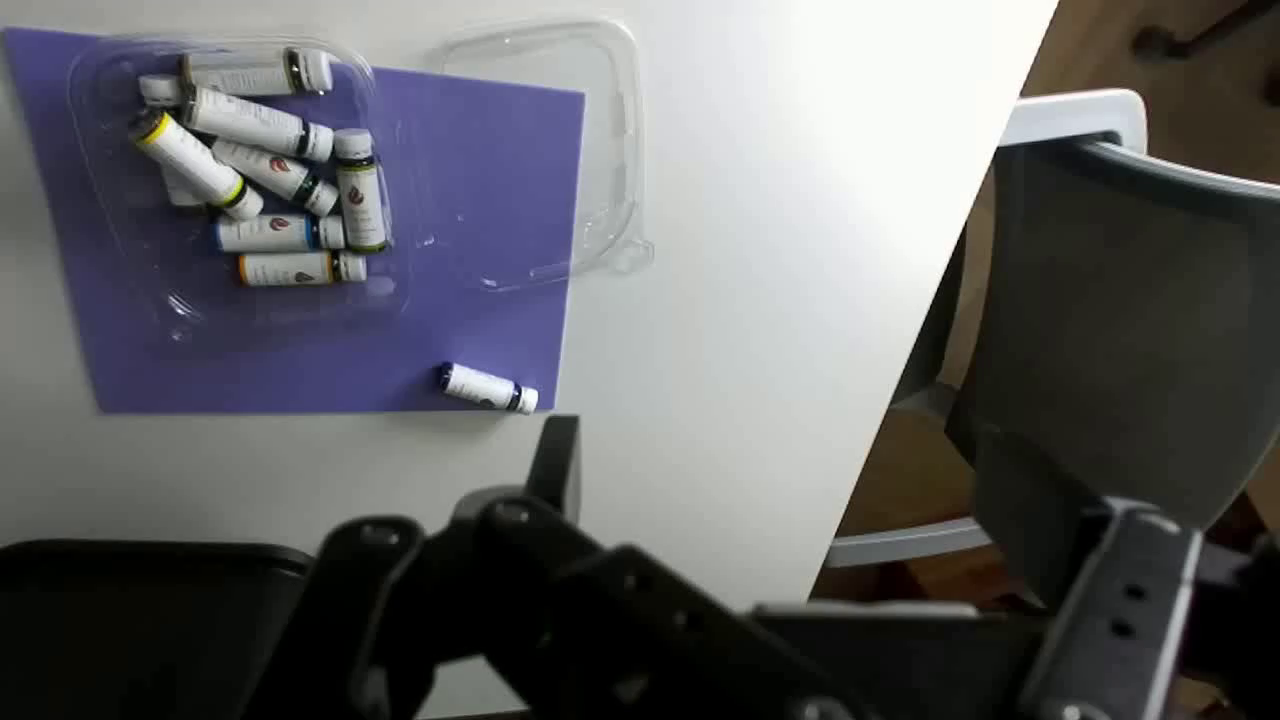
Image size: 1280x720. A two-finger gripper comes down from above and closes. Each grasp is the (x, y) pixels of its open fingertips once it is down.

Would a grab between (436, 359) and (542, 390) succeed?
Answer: Yes

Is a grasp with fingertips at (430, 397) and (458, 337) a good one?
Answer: Yes

